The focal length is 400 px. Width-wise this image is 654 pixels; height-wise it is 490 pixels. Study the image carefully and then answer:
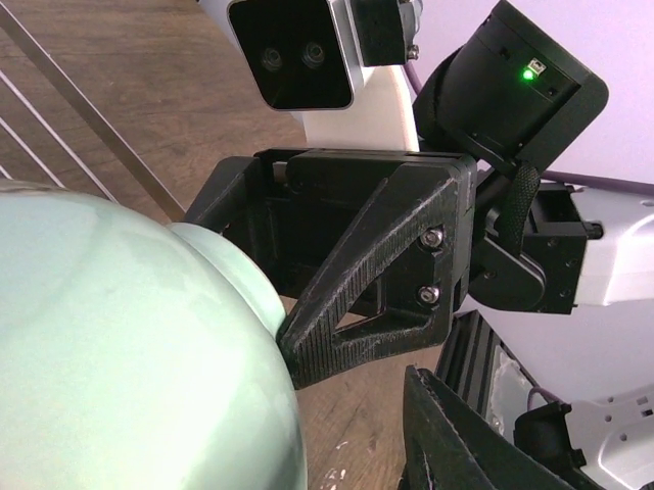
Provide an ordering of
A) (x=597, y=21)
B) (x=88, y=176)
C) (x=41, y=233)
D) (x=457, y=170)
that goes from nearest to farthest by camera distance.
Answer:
(x=41, y=233) → (x=457, y=170) → (x=88, y=176) → (x=597, y=21)

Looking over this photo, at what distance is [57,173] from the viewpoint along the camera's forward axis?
1.054 ft

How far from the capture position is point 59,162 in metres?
0.327

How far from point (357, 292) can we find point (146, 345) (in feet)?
0.202

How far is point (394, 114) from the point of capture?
0.511 feet

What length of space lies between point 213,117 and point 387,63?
0.402m

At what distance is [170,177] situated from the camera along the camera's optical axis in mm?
398

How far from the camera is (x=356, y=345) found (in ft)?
0.370

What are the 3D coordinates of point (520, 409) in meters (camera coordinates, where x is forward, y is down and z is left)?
(0.613, 0.249, -0.293)

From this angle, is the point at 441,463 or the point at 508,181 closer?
the point at 441,463

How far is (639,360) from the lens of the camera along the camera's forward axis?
63.6cm

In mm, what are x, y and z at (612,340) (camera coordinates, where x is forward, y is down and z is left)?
(637, 148, -453)

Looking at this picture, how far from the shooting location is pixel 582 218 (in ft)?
0.728

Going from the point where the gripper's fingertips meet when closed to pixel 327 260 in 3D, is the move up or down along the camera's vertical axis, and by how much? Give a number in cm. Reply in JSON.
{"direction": "up", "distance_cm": 3.1}

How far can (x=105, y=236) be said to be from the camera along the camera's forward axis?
65 mm

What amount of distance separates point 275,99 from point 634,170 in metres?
0.575

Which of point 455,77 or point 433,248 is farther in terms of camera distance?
point 455,77

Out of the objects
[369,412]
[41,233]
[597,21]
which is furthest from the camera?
[597,21]

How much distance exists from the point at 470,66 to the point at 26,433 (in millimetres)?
205

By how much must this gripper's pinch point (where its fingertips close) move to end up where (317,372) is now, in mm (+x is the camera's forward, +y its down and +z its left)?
(6, -3, 4)

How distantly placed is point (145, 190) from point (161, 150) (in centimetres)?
6.2

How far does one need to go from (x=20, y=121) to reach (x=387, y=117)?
0.326 meters

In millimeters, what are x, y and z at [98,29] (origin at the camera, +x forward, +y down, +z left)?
(439, -244, 258)

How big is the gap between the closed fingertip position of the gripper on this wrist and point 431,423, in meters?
0.029

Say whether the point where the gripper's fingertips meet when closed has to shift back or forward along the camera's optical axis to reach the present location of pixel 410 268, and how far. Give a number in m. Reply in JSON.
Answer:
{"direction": "forward", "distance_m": 0.042}

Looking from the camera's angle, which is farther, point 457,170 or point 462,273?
point 462,273

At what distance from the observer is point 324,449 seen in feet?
1.158
